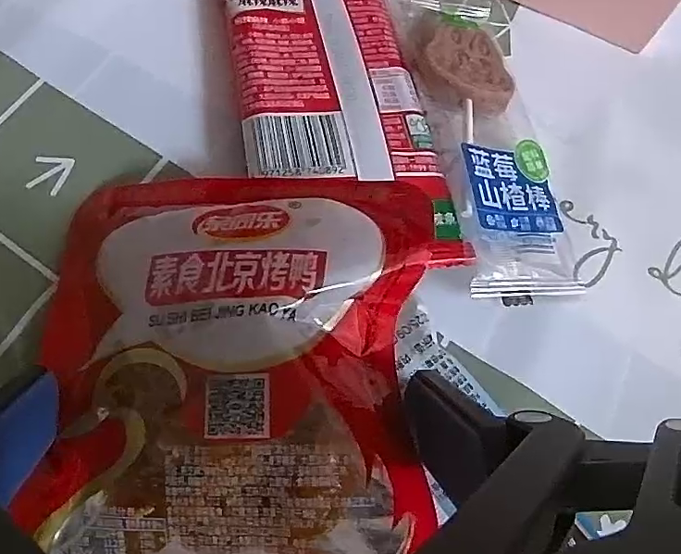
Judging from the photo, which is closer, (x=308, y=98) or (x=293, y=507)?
(x=293, y=507)

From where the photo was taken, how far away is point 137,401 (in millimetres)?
126

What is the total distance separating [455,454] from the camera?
0.115 metres

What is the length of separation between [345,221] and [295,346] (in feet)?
0.126

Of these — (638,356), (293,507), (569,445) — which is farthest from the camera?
(638,356)

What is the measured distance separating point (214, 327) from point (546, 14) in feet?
0.658

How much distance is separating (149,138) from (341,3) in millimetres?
82

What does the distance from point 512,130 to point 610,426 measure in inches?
3.86

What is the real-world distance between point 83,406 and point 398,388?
62mm

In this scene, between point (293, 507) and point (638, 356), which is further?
point (638, 356)

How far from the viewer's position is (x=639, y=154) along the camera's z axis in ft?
0.785

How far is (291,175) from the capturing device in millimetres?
188

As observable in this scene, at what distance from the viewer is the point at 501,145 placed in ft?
0.698

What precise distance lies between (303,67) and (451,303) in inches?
3.32

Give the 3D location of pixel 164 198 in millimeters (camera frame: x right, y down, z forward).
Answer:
(-44, -19, 167)

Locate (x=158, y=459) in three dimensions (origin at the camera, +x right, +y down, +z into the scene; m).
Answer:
(-0.032, 0.034, 0.119)

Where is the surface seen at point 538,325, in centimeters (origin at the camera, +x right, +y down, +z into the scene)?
(6.0, 1.5, 20.1)

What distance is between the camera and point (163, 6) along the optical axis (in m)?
0.217

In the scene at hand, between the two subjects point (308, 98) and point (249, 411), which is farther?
point (308, 98)

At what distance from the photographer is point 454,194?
19.9 cm

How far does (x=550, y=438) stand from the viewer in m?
0.094

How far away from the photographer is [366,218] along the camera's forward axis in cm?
16.1

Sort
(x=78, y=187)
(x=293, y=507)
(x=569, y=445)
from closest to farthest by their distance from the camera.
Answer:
1. (x=569, y=445)
2. (x=293, y=507)
3. (x=78, y=187)
